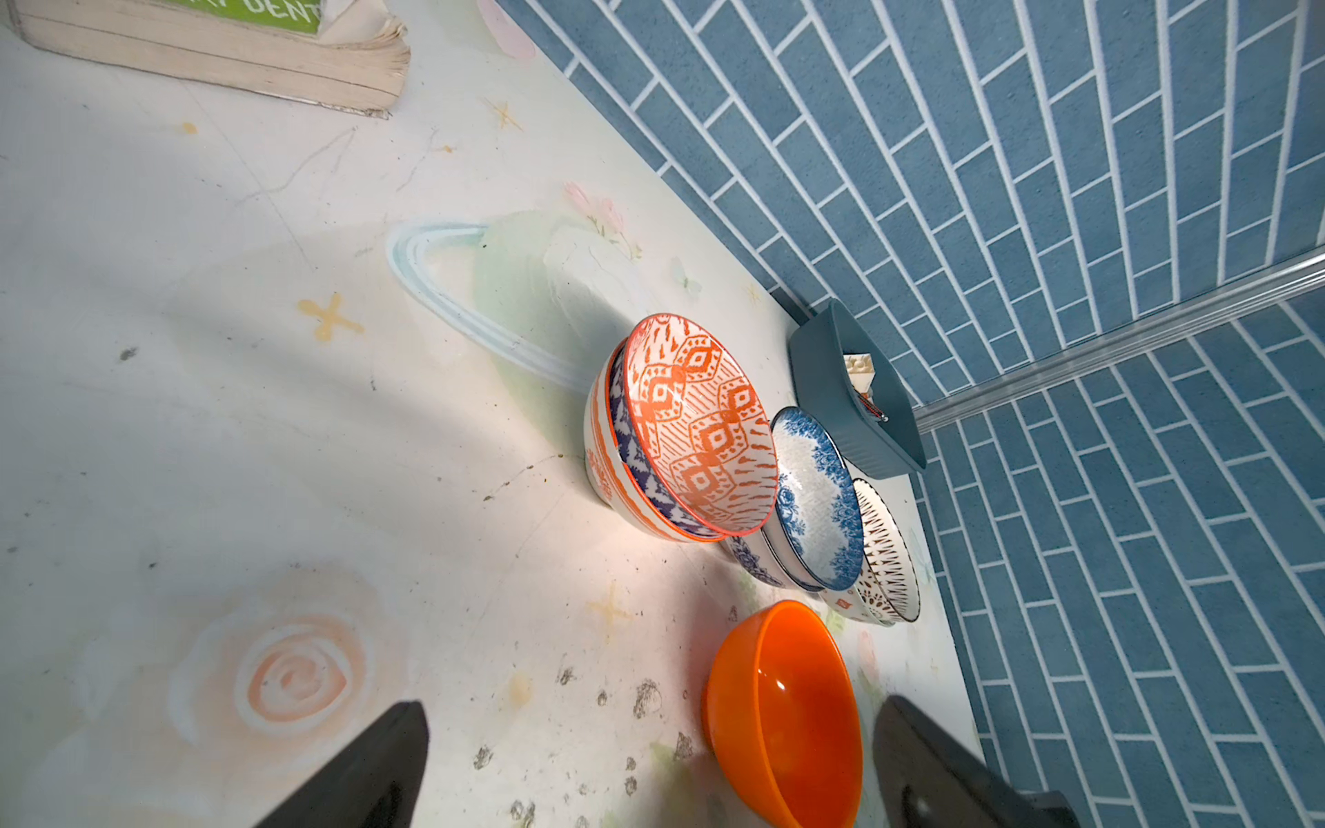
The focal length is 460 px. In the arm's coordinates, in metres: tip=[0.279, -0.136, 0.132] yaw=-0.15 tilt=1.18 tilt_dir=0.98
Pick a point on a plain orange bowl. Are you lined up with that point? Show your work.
Plain orange bowl: pixel (780, 700)
Spot straight below the gripper: (407, 716)
Error right in the image ≈ 0.213 m
Error up in the image ≈ 0.009 m
Image right, in the arm's axes = (cos(yaw), sin(yaw)) = (cos(-0.15), sin(-0.15)) = (0.989, -0.149)
Image up, in the arm's axes = (-sin(yaw), cos(yaw)) = (0.149, 0.989)
Move = error right · image right + error up · image up = 0.213 · (0.989, -0.149) + 0.009 · (0.149, 0.989) = (0.212, -0.023) m
New position = tip + move = (0.279, -0.136) + (0.212, -0.023) = (0.491, -0.159) m
Distance to move = √(0.212² + (-0.023)²) = 0.213 m
Lined up (within 0.02 m)? 0.213 ≥ 0.02, so no
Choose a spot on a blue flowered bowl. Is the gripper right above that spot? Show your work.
Blue flowered bowl: pixel (628, 444)
Spot straight below the gripper: (407, 716)
Error right in the image ≈ 0.048 m
Error up in the image ≈ 0.100 m
Image right, in the arm's axes = (cos(yaw), sin(yaw)) = (cos(-0.15), sin(-0.15)) = (0.989, -0.149)
Image up, in the arm's axes = (-sin(yaw), cos(yaw)) = (0.149, 0.989)
Move = error right · image right + error up · image up = 0.048 · (0.989, -0.149) + 0.100 · (0.149, 0.989) = (0.062, 0.092) m
New position = tip + move = (0.279, -0.136) + (0.062, 0.092) = (0.341, -0.044) m
Distance to move = √(0.062² + 0.092²) = 0.111 m
Lined up (within 0.02 m)? 0.111 ≥ 0.02, so no
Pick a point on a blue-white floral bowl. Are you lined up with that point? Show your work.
Blue-white floral bowl: pixel (816, 493)
Spot straight below the gripper: (407, 716)
Error right in the image ≈ 0.248 m
Error up in the image ≈ 0.141 m
Image right, in the arm's axes = (cos(yaw), sin(yaw)) = (cos(-0.15), sin(-0.15)) = (0.989, -0.149)
Image up, in the arm's axes = (-sin(yaw), cos(yaw)) = (0.149, 0.989)
Move = error right · image right + error up · image up = 0.248 · (0.989, -0.149) + 0.141 · (0.149, 0.989) = (0.266, 0.102) m
New position = tip + move = (0.279, -0.136) + (0.266, 0.102) = (0.545, -0.034) m
Distance to move = √(0.266² + 0.102²) = 0.285 m
Lined up (within 0.02 m)? 0.285 ≥ 0.02, so no
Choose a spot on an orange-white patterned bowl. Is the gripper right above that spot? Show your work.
Orange-white patterned bowl: pixel (696, 409)
Spot straight below the gripper: (407, 716)
Error right in the image ≈ 0.123 m
Error up in the image ≈ 0.161 m
Image right, in the arm's axes = (cos(yaw), sin(yaw)) = (cos(-0.15), sin(-0.15)) = (0.989, -0.149)
Image up, in the arm's axes = (-sin(yaw), cos(yaw)) = (0.149, 0.989)
Move = error right · image right + error up · image up = 0.123 · (0.989, -0.149) + 0.161 · (0.149, 0.989) = (0.146, 0.141) m
New position = tip + move = (0.279, -0.136) + (0.146, 0.141) = (0.425, 0.005) m
Distance to move = √(0.146² + 0.141²) = 0.203 m
Lined up (within 0.02 m)? 0.203 ≥ 0.02, so no
